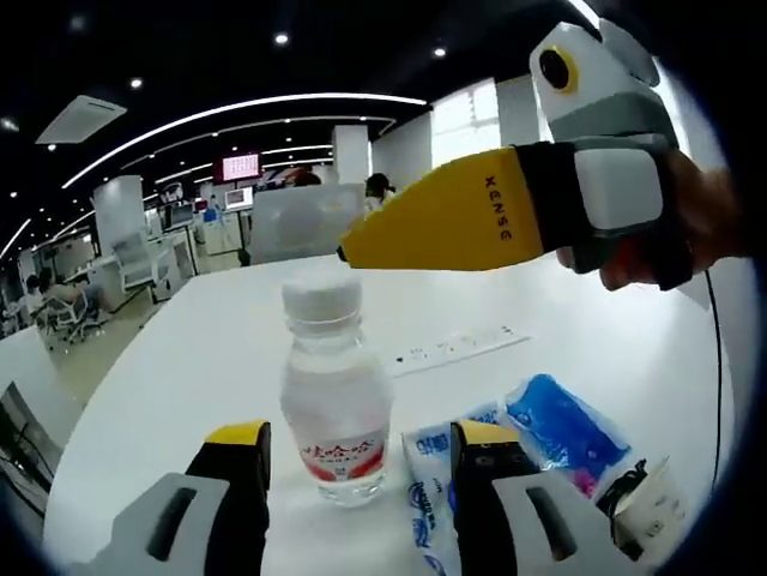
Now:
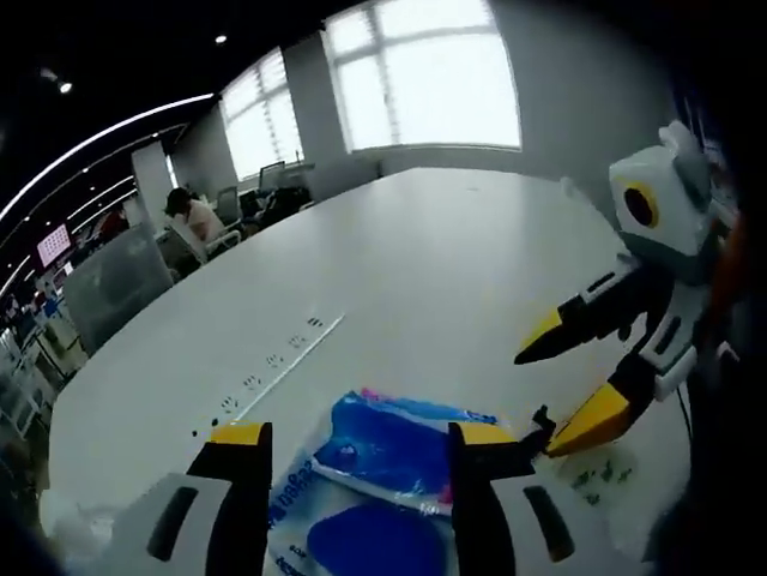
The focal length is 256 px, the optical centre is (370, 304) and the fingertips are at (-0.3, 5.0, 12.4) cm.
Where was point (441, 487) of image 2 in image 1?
[579, 468]
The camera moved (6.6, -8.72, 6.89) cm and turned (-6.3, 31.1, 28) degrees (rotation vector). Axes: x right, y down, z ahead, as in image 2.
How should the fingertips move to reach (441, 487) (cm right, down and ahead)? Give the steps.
In image 1: (579, 468)
Lens distortion: too large to triangulate
Depth by eye ≈ 14.4 cm
Right of the camera ≈ 5.1 cm
Down from the camera ≈ 13.2 cm
From the fingertips = (right, down, depth) − fingertips = (5.1, 13.2, 14.4) − (-0.3, 5.0, 12.4) = (5.4, 8.2, 2.0) cm
Would the fingertips close on that exact spot? no
